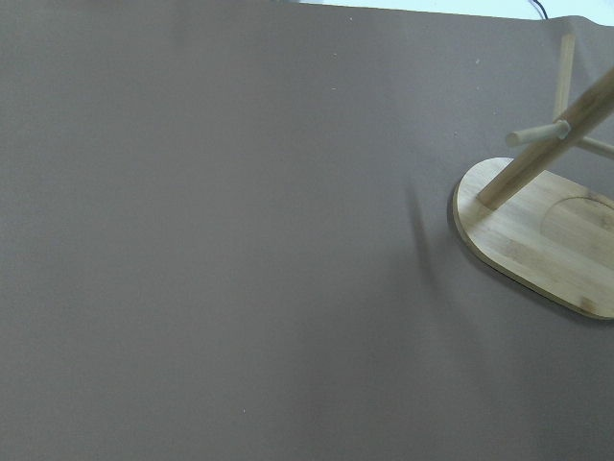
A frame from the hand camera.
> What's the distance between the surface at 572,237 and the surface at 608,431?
~18.0 cm
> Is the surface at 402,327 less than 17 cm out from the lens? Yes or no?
no
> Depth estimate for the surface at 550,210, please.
~45.9 cm
